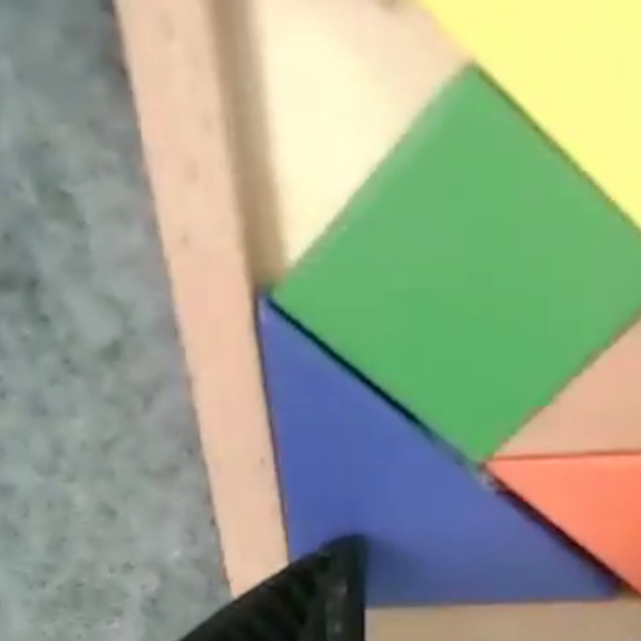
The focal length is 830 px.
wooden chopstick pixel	Not in frame
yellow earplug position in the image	Not in the image
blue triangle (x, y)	(390, 500)
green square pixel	(471, 261)
